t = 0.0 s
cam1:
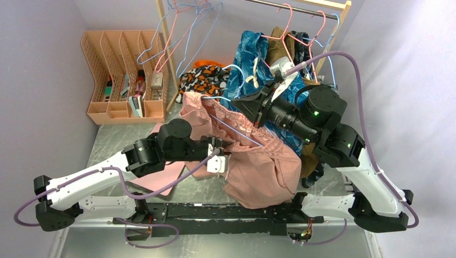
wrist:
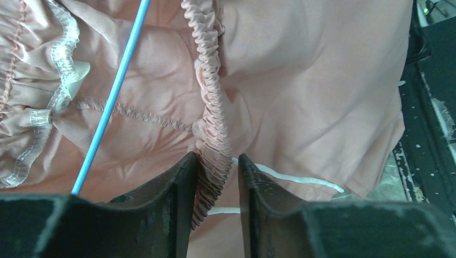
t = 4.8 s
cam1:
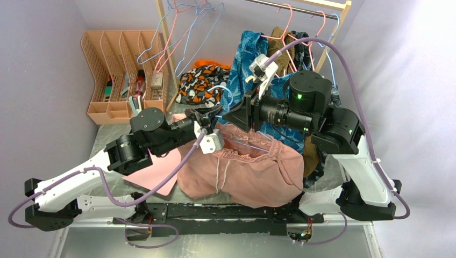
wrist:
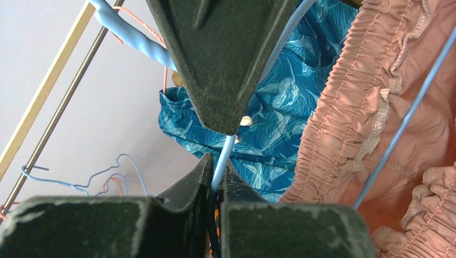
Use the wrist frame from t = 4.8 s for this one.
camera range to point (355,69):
14.2 centimetres
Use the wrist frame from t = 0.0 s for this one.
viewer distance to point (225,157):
12.9 centimetres
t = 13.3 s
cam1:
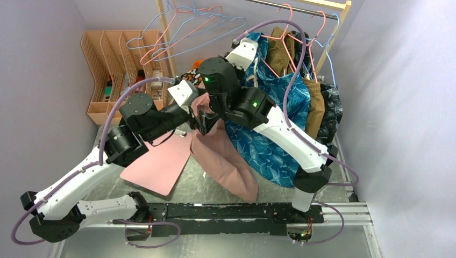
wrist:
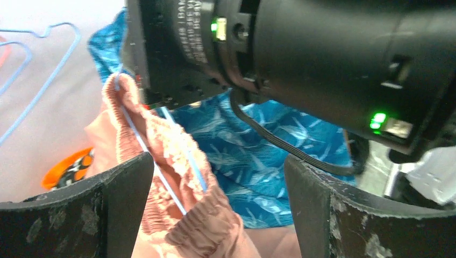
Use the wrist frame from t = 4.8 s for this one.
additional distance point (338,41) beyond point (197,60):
27.1 centimetres
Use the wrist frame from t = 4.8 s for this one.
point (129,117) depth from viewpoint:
66.3 centimetres
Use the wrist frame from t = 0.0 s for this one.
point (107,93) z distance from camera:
12.9 centimetres
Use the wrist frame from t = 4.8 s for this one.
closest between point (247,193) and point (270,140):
Point (247,193)
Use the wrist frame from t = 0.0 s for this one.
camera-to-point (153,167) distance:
15.3 centimetres
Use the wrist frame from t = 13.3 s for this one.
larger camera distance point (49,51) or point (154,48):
Point (49,51)
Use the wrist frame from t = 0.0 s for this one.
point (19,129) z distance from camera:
11.7 centimetres
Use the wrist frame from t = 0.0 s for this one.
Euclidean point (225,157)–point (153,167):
5.4 centimetres
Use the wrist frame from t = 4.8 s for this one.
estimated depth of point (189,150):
52.5 centimetres
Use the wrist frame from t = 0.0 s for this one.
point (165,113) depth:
14.3 centimetres
